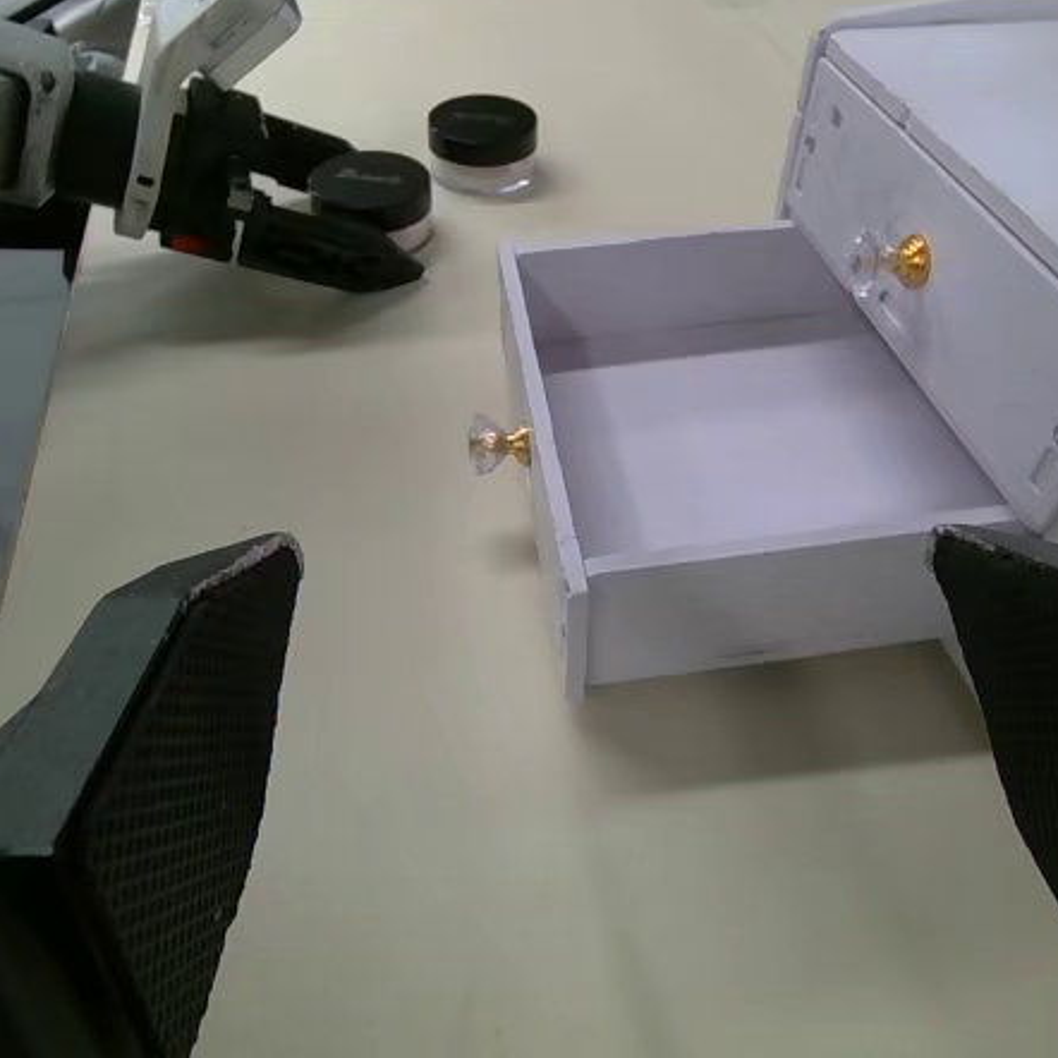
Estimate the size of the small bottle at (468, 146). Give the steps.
Physical size ≈ 4.9 cm
Edges: (429, 146), (534, 146)
Size in the image = 534 - 429 = 105 px
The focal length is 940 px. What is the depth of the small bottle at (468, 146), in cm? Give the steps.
Distance = focal length · physical size / size in the image = 940 · 4.9 / 105 = 43.9 cm
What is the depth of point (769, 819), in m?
0.229
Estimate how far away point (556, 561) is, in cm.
22.9
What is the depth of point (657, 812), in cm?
23.0
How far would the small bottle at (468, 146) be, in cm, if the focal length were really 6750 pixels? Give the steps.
Distance = focal length · physical size / size in the image = 6750 · 4.9 / 105 = 315.0 cm
